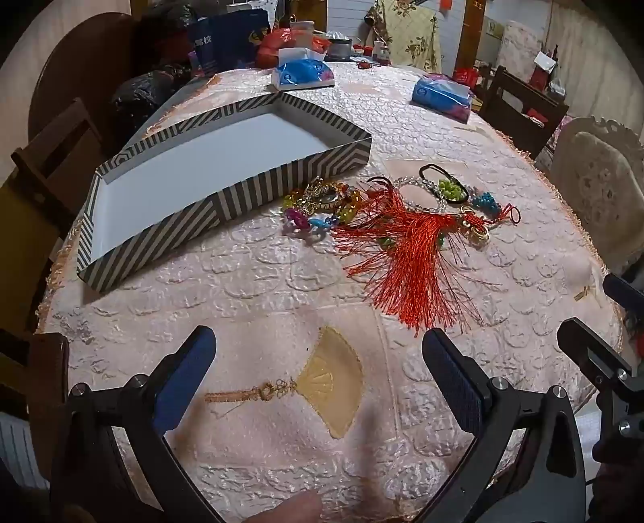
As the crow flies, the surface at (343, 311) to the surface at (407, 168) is 7.7 in.
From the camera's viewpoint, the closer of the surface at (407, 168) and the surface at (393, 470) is the surface at (393, 470).
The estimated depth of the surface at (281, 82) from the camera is 16.6 in.
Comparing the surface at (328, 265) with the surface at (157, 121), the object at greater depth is the surface at (157, 121).
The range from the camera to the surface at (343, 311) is 6.5 in.
